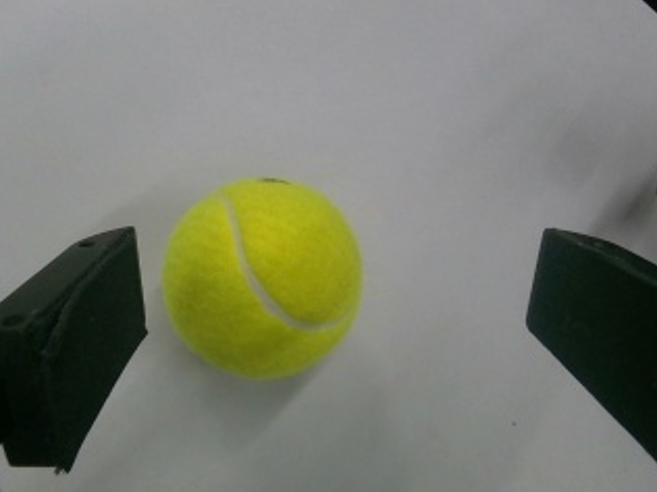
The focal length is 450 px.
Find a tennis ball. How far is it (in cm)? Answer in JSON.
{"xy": [263, 262], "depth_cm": 12.5}
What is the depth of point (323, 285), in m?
0.129
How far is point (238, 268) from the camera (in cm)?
12.5
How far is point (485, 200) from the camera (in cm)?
23.9
